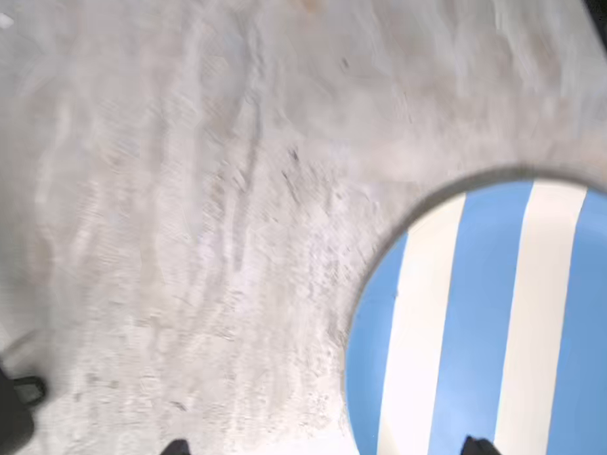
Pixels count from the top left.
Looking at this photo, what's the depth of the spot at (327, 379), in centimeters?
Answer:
about 25.8 centimeters
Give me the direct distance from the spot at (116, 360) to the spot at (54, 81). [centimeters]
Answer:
about 15.9 centimeters
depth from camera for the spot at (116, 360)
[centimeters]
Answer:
about 26.5 centimeters
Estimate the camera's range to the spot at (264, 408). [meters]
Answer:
about 0.261 meters
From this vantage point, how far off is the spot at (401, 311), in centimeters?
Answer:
about 25.4 centimeters
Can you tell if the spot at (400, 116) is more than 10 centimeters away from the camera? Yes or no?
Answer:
yes
